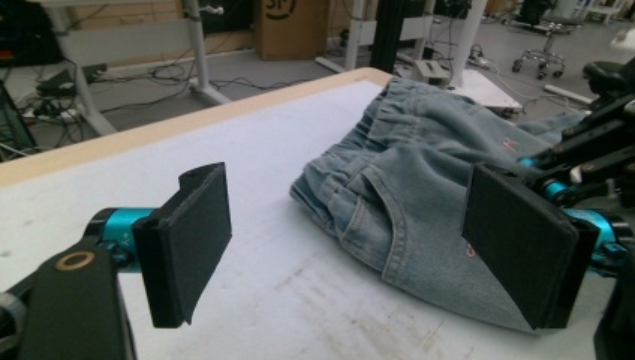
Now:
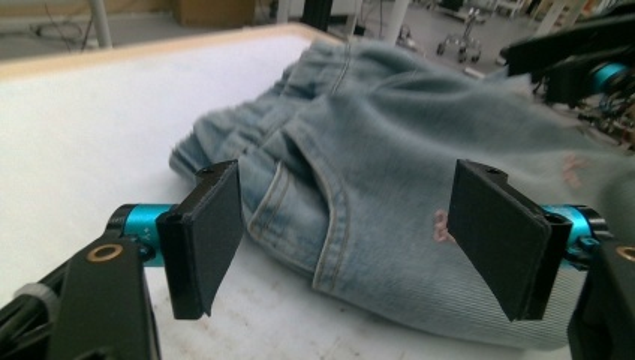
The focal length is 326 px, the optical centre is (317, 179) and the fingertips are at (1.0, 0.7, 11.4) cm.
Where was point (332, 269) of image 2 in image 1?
[393, 272]
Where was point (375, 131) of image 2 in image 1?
[426, 175]
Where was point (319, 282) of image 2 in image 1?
[386, 278]
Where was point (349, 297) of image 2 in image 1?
[405, 288]
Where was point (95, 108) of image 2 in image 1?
[235, 153]
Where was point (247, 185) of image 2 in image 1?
[338, 214]
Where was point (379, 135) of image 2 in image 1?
[429, 179]
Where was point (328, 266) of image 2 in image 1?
[391, 269]
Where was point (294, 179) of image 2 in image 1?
[372, 206]
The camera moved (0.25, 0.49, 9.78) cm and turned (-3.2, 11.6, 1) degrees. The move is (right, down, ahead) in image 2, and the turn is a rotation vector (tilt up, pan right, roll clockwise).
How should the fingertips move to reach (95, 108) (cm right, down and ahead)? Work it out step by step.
In image 1: (235, 153)
Lens distortion: small
Without the rotation = (235, 153) rotated by (3.2, -11.6, -1) degrees = (159, 134)
Shift in x = 159 - 95 = 64 px
Pixels from centre = 159 - 317 = -158 px
Depth = (focal length * move right - pixels from centre * move ahead) / shift = (326 * 0.25 - (-158) * 9.78) / 64 = (81.5 - (-1545.24)) / 64 = 1626.74 / 64 = 25.4 cm
Right of the camera ≈ -17.5 cm
Down from the camera ≈ -5.6 cm
From the fingertips = (right, down, depth) - fingertips = (-17.5, -5.6, 25.4) - (1.0, 0.7, 11.4) = (-18.5, -6.3, 14.0) cm
If I closed now, would that point be between the fingertips? no
